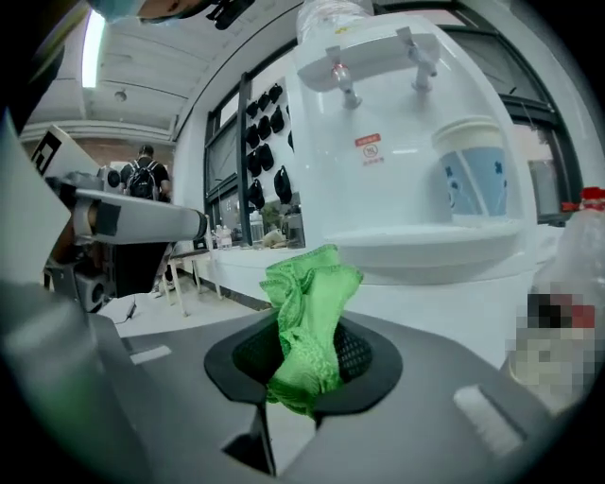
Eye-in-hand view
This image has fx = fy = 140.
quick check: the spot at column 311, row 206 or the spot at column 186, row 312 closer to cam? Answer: The spot at column 311, row 206.
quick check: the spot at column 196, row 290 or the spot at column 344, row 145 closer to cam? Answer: The spot at column 344, row 145.
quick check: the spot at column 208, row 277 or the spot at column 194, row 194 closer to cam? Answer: The spot at column 208, row 277.
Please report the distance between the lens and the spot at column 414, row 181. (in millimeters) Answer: About 135 mm.
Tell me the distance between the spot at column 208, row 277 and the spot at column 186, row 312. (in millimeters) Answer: About 507 mm.
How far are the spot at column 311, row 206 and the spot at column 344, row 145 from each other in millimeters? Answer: About 102 mm.
